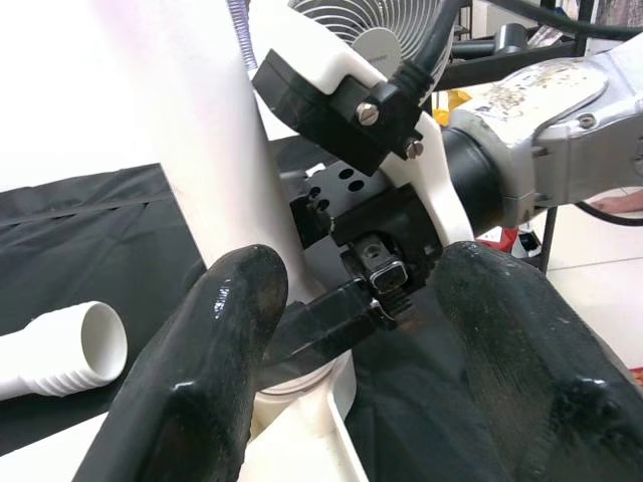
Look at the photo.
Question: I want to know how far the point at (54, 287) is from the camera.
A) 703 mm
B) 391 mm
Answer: B) 391 mm

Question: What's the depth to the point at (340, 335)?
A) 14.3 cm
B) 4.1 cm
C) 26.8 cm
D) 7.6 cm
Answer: A) 14.3 cm

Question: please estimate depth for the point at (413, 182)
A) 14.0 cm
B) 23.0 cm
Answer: A) 14.0 cm

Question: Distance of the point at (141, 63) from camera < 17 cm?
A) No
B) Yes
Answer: B) Yes

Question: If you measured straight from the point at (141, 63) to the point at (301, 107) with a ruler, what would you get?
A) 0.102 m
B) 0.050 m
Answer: B) 0.050 m

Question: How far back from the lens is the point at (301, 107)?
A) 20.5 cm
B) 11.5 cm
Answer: B) 11.5 cm

